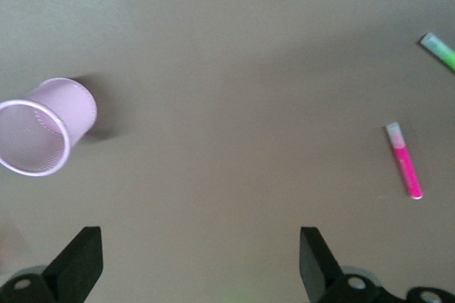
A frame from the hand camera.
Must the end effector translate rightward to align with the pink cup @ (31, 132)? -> nope
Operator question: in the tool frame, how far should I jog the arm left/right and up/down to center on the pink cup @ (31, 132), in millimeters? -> left 232 mm / up 25 mm
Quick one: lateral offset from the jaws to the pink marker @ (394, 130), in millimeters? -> right 246 mm
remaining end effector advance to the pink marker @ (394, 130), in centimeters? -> 30 cm
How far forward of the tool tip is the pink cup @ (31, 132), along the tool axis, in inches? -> 10 in
